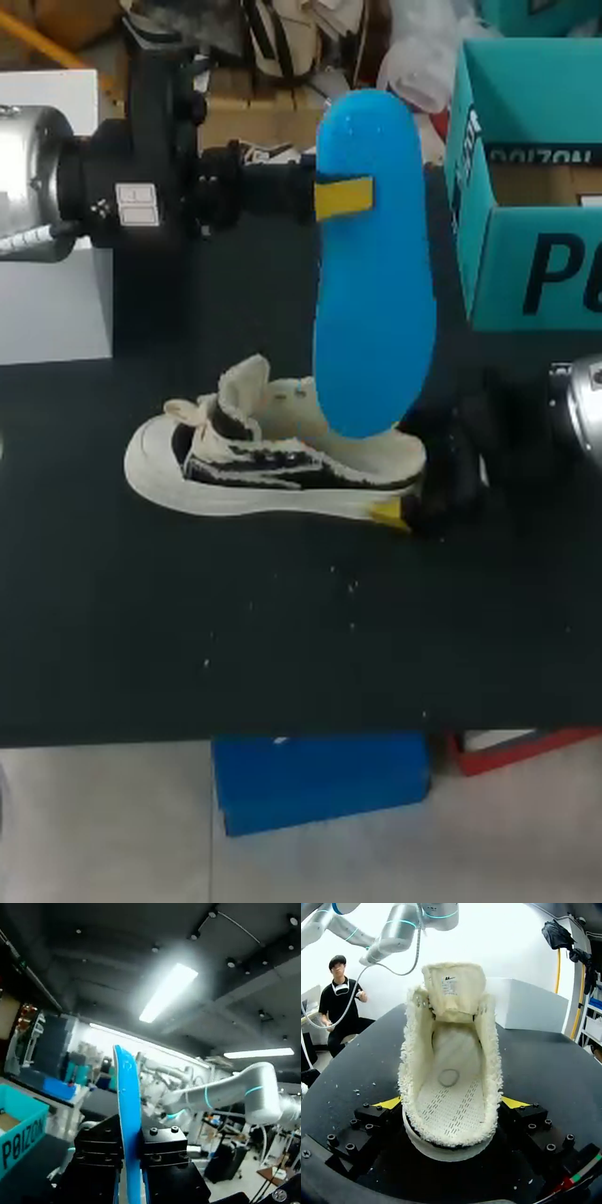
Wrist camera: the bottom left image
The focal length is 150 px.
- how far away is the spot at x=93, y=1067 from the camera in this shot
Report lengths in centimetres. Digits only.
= 609.2
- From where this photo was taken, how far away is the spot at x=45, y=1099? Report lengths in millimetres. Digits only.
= 1100
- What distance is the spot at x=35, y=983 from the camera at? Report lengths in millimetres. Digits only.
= 3061
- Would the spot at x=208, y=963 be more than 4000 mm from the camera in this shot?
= Nope
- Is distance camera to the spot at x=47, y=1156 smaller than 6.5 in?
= Nope
